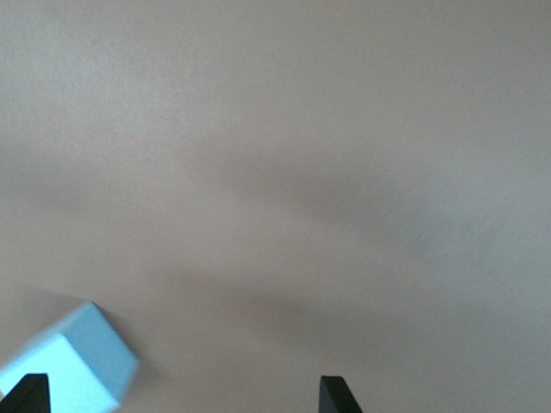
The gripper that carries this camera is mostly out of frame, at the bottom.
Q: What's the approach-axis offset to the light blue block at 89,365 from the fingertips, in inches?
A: 4.8 in ahead.
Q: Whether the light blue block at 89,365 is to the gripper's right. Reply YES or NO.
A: NO
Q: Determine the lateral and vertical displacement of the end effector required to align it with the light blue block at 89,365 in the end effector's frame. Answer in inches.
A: Move the gripper 2.7 in to the left and 1.4 in down.
